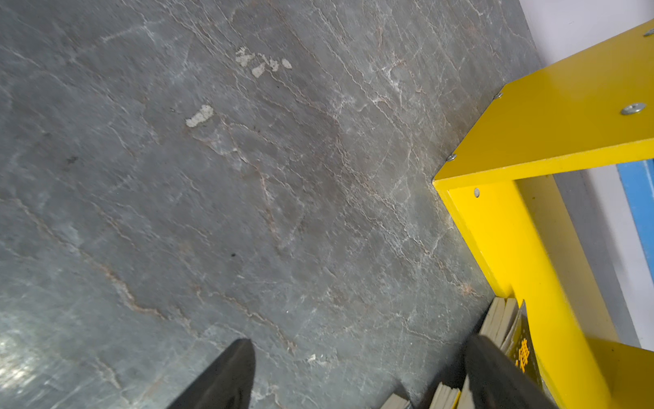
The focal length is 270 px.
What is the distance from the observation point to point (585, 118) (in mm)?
174

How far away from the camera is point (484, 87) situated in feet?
1.029

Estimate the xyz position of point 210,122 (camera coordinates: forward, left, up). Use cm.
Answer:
(17.3, 6.9, 4.6)

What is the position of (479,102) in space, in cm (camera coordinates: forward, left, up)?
(30.7, -18.2, 11.4)

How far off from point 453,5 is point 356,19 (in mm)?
151

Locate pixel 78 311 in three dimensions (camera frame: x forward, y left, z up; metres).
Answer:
(0.142, 0.114, -0.047)

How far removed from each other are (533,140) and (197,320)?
25.9 cm

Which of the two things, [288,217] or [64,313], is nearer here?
[64,313]

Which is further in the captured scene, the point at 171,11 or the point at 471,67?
the point at 471,67

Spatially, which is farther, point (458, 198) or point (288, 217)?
point (458, 198)

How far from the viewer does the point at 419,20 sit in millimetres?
267

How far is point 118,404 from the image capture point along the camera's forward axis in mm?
146

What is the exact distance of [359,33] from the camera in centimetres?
22.9

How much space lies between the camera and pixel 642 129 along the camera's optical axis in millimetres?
134

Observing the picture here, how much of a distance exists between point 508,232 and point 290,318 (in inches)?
10.19

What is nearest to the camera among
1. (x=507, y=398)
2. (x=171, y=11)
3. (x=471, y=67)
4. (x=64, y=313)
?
(x=507, y=398)

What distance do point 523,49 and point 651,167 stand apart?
0.318 metres

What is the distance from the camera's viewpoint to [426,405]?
0.235 metres

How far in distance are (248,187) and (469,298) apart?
240mm

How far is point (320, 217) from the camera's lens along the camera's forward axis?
0.201 m

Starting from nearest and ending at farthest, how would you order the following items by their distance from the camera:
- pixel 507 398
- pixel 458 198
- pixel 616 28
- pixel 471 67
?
pixel 507 398 < pixel 458 198 < pixel 471 67 < pixel 616 28

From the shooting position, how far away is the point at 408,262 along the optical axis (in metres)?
0.238

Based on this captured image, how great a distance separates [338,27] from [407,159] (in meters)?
0.118
